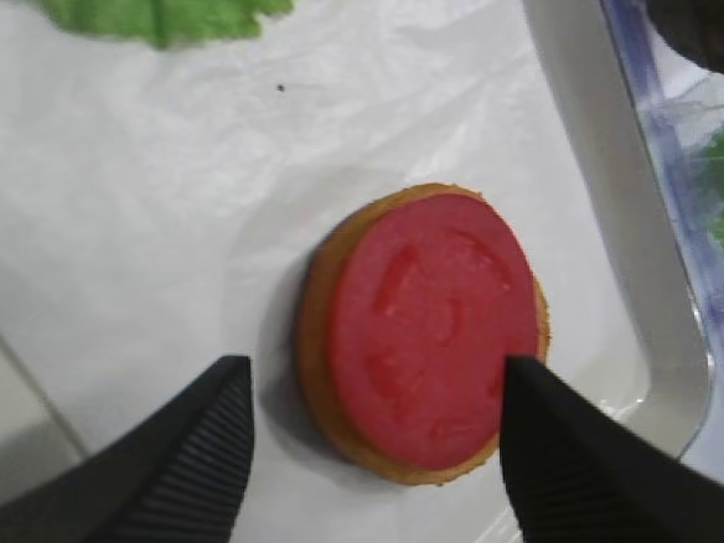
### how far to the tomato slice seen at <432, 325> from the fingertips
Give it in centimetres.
6 centimeters.

